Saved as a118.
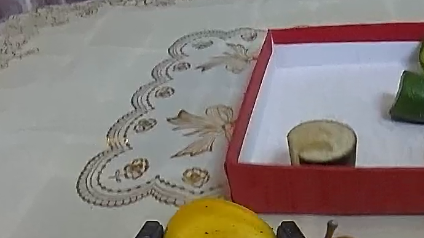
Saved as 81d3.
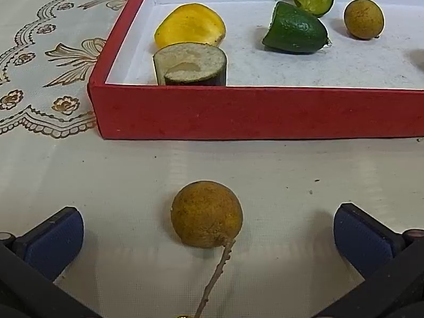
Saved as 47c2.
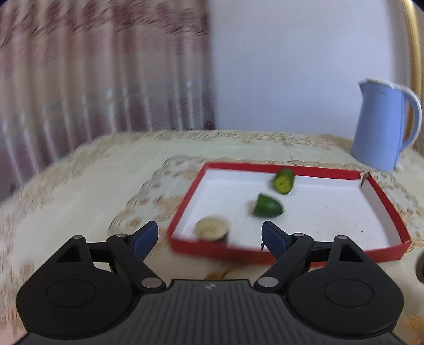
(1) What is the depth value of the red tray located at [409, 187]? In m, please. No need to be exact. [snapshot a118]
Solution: The red tray located at [409, 187] sits about 0.21 metres away.
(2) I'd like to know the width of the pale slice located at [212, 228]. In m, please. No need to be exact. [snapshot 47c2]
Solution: Approximately 0.04 metres.
